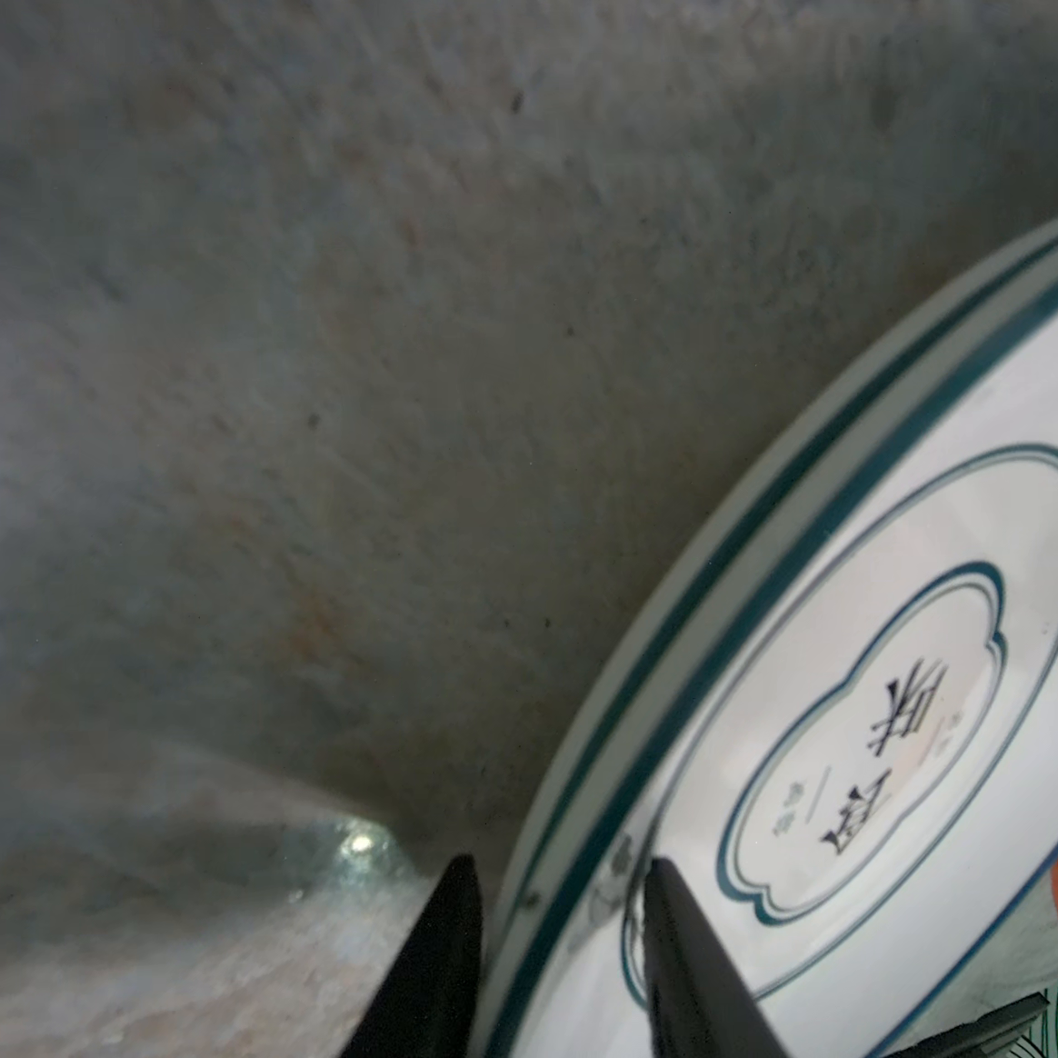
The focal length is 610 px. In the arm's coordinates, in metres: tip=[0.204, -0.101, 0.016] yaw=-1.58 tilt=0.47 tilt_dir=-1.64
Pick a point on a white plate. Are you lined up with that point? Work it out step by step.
White plate: at (964, 571)
Spot straight below the gripper: (519, 821)
Offset right in the picture ~ 0.089 m
Offset up in the picture ~ 0.028 m
Picture right, in the arm's axes = (cos(yaw), sin(yaw)) = (cos(-1.58), sin(-1.58)) = (-0.009, -1.000)
Picture up, in the arm's axes = (-sin(yaw), cos(yaw)) = (1.000, -0.009)
Move = offset right * picture right + offset up * picture up = 0.089 * (-0.009, -1.000) + 0.028 * (1.000, -0.009) = (0.027, -0.089) m
Goal = tip + move = (0.204, -0.101) + (0.027, -0.089) = (0.231, -0.190) m
Distance to move = sqrt(0.027**2 + (-0.089)**2) = 0.093 m
Lined up (within 0.02 m)? 0.093 >= 0.02, so no
